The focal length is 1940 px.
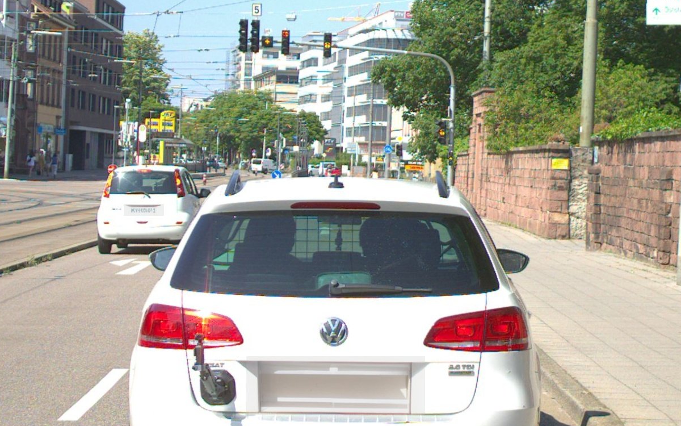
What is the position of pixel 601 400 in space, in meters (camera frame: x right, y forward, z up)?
(1.57, 11.71, -1.12)

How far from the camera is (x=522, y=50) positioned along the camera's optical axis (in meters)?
70.5

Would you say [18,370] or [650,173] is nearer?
[18,370]

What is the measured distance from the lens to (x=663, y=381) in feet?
42.4

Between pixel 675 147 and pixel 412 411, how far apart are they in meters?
22.1

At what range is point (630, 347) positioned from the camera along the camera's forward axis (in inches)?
604

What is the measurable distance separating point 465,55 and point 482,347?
221 feet

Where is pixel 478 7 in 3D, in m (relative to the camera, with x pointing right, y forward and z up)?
(5.28, 74.34, 7.81)

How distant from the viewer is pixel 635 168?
109 ft

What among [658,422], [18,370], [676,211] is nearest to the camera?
[658,422]

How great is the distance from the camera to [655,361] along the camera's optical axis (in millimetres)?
14198

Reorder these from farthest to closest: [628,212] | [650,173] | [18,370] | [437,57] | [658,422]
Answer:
[437,57] > [628,212] > [650,173] > [18,370] > [658,422]

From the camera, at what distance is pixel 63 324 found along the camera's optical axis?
17993 millimetres

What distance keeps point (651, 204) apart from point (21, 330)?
1577 centimetres

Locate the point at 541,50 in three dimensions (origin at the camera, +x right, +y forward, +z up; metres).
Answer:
(7.28, 70.42, 5.87)

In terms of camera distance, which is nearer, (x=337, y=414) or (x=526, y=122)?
(x=337, y=414)

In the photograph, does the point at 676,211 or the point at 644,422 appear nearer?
the point at 644,422

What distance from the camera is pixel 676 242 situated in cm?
2787

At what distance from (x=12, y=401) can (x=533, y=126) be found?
1488 inches

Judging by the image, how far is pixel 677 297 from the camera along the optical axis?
20477mm

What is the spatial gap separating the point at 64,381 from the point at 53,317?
5442 mm

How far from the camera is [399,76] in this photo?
78.4 m

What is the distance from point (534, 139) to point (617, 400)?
3611 centimetres
